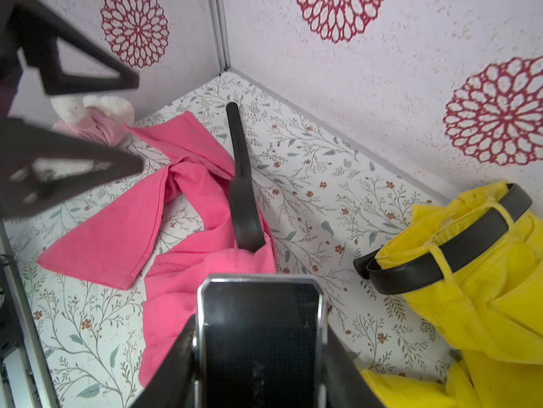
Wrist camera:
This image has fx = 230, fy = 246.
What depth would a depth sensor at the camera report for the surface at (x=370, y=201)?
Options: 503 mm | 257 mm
503 mm
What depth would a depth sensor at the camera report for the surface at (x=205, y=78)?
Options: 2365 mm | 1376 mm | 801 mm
801 mm
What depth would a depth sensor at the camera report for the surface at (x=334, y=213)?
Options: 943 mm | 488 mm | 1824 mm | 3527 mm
488 mm
